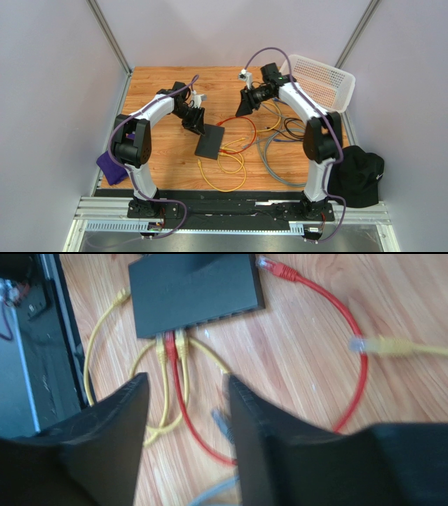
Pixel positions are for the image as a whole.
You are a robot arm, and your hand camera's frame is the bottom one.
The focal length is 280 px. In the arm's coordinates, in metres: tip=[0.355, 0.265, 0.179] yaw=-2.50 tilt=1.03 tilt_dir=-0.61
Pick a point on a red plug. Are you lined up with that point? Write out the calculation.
Red plug: at (170, 341)
Spot straight below the gripper: (266, 374)
Gap right in the picture ~ -0.110 m
Gap up in the picture ~ 0.040 m
Picture right, in the arm's axes = (cos(yaw), sin(yaw)) = (cos(-2.50), sin(-2.50)) = (-0.801, -0.598)
Picture up, in the arm's axes = (-sin(yaw), cos(yaw)) = (0.598, -0.801)
Move = gap right * picture right + gap up * picture up = -0.110 * (-0.801, -0.598) + 0.040 * (0.598, -0.801) = (0.112, 0.034) m
New position = tip + move = (0.355, 0.265) + (0.112, 0.034) = (0.467, 0.299) m
Length of the move = sqrt(0.112**2 + 0.034**2) = 0.117 m
Lined up (within 0.02 m)? 0.117 >= 0.02, so no
